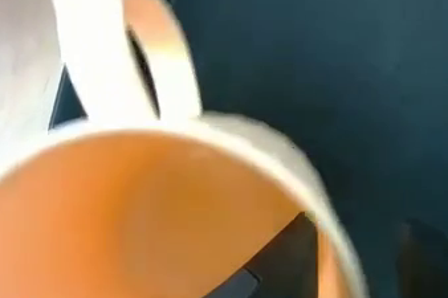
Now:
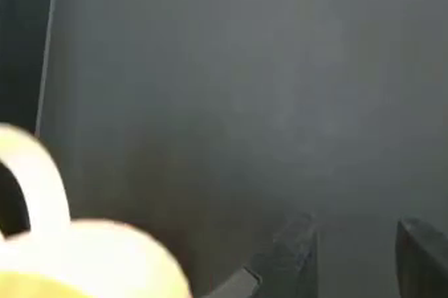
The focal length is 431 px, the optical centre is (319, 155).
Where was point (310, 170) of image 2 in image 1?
out of view
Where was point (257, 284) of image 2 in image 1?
on the gripper
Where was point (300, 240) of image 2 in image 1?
on the gripper
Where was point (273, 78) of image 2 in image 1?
out of view
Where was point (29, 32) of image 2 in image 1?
out of view
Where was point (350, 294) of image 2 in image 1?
out of view
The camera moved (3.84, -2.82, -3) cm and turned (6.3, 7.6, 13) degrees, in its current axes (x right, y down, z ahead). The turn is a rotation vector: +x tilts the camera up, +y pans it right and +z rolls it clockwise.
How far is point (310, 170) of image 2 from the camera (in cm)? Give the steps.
Same point in image 1: out of view, so can't triangulate
Estimated depth ≈ 25.2 cm
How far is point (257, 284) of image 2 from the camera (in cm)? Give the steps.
Same point in image 1: it moves with the camera, so can't triangulate
Estimated depth ≈ 6.8 cm
